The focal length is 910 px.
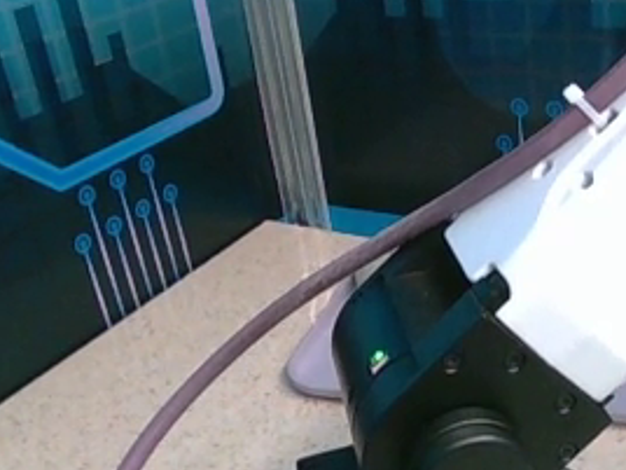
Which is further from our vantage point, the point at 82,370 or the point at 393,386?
the point at 82,370

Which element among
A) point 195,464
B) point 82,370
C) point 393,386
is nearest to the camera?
point 393,386

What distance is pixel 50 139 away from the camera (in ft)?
2.625

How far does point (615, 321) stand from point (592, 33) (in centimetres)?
59.4

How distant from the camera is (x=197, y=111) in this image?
3.046 feet

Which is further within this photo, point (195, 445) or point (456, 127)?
point (456, 127)

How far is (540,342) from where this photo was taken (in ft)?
0.788

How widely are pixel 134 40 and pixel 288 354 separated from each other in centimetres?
32.3

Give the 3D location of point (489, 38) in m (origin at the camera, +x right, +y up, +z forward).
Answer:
(0.167, 0.185, 0.841)

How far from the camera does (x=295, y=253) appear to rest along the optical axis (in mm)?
941

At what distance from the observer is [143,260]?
2.949 ft

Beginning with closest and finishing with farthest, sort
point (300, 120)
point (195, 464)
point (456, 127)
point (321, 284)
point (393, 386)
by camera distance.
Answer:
point (393, 386)
point (321, 284)
point (195, 464)
point (456, 127)
point (300, 120)

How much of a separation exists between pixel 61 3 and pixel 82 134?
0.370ft

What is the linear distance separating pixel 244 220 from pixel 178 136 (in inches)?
5.32

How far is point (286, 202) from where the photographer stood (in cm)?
105.0

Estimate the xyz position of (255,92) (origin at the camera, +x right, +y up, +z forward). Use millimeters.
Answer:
(-59, 154, 991)

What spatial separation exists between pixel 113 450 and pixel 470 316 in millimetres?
519

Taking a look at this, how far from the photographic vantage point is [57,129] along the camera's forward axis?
0.805 m

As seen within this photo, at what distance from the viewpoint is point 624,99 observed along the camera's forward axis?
0.802 ft

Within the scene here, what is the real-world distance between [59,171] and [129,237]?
101 mm

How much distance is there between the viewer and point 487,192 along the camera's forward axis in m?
0.271

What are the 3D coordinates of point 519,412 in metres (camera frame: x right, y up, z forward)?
(0.057, -0.049, 0.249)
